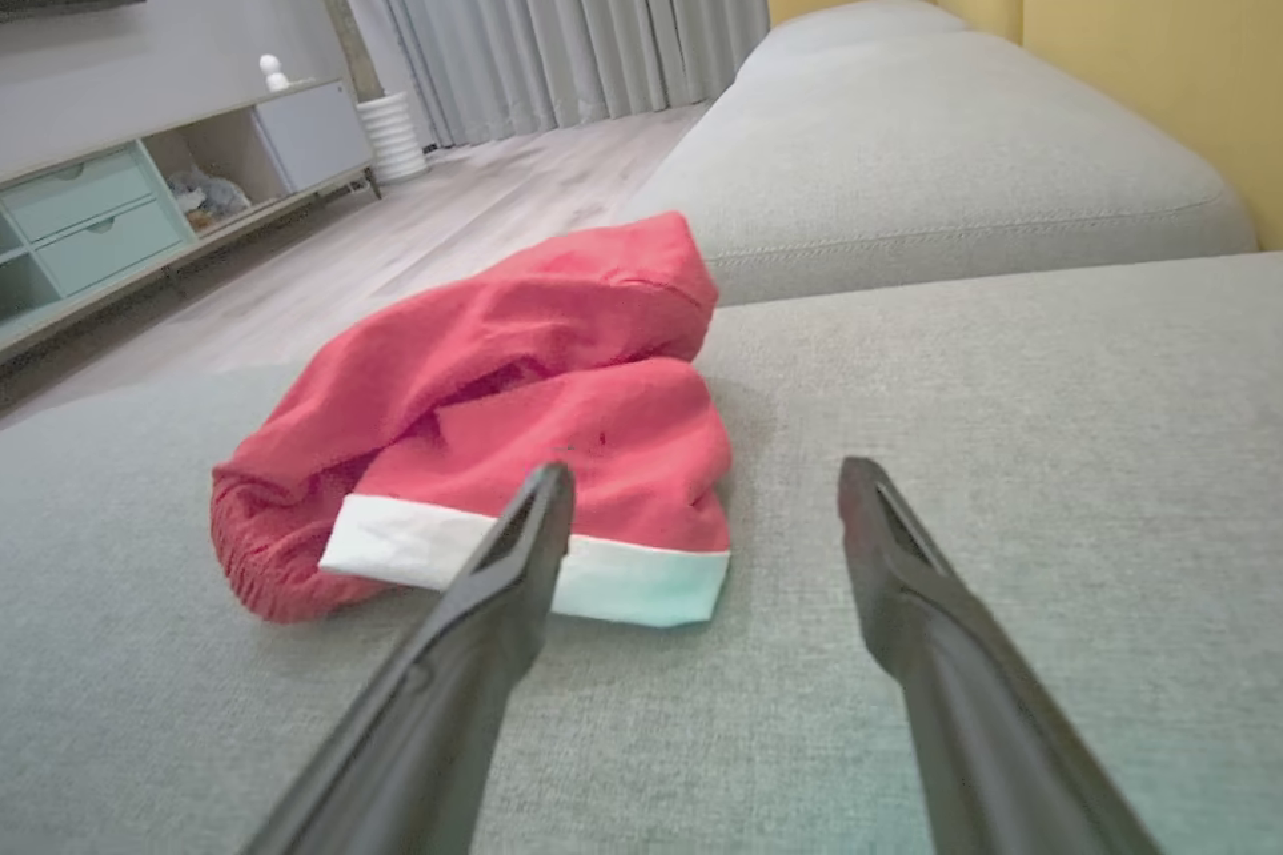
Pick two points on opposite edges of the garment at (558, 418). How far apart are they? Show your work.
Physical span ≈ 13.6 cm
Opposite edges: (268, 418), (718, 418)
Apparent span = 718 − 268 = 450 px
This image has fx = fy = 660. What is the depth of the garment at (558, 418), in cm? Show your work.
Distance from the camera = focal length × physical span / apparent span = 660 × 13.6 / 450 = 19.9 cm
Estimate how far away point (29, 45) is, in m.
1.83
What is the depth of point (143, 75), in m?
2.17
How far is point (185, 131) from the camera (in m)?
2.28
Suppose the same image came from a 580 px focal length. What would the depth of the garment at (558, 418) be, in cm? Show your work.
Distance from the camera = focal length × physical span / apparent span = 580 × 13.6 / 450 = 17.5 cm
